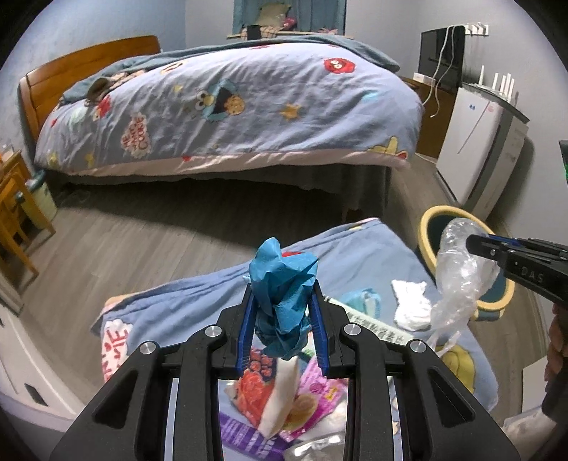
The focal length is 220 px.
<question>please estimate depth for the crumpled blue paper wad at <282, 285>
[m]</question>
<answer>0.099 m</answer>
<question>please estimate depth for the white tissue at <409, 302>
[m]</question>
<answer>0.264 m</answer>
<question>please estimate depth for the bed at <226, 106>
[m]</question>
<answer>0.494 m</answer>
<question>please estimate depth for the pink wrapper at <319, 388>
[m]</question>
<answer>0.177 m</answer>
